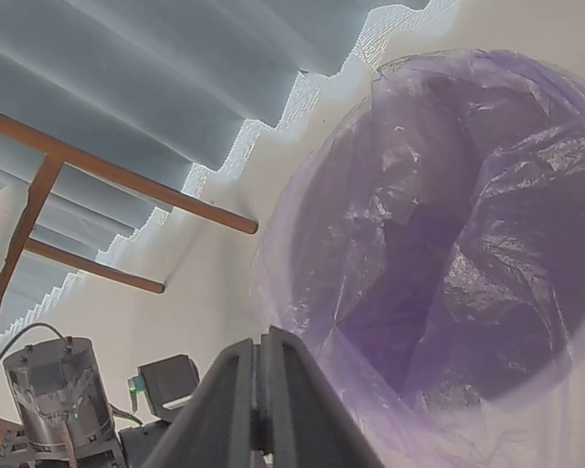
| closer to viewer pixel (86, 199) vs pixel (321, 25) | Pixel (321, 25) |
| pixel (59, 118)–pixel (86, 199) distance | 0.35 m |
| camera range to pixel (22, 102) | 0.65 m |
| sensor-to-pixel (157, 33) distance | 0.57 m |
